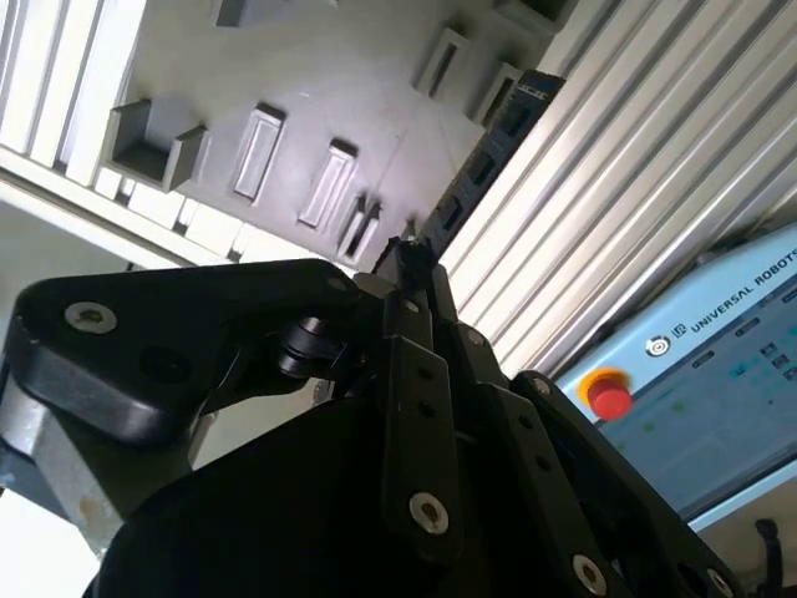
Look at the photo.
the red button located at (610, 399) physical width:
1.2 in.
